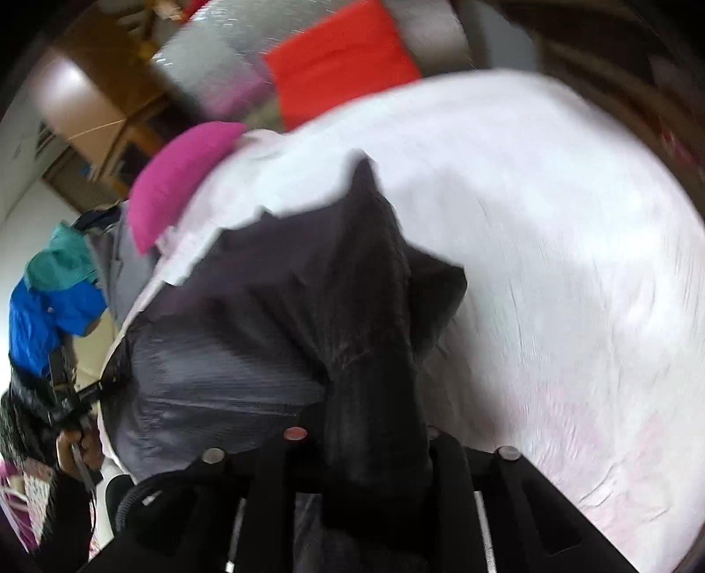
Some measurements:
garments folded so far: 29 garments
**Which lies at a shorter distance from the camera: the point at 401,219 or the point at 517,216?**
The point at 517,216

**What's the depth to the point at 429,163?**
25.1 centimetres

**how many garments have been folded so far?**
29 garments

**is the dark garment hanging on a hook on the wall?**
no, it's being held over a bed-like surface with a white cover.

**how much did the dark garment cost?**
can't tell from a photo.

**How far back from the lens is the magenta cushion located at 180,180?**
45.5 centimetres

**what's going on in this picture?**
a gripper is holding up a dark piece of clothing over a white-covered surface in a cluttered room, with another hand-held gripper on the left side.

